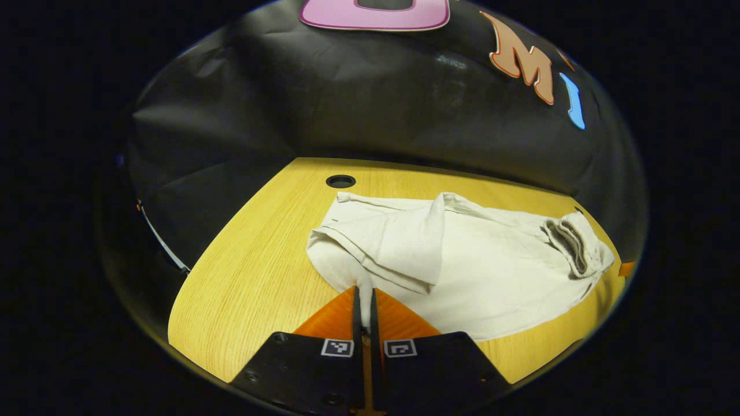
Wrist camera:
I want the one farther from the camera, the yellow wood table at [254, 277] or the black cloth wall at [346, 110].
the black cloth wall
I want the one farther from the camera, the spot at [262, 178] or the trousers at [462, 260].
the spot at [262, 178]
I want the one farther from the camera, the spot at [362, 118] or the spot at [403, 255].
the spot at [362, 118]
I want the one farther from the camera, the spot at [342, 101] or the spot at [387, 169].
the spot at [387, 169]
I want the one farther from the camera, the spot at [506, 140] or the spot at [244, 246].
the spot at [506, 140]
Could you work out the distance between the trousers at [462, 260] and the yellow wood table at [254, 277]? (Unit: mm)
207 millimetres
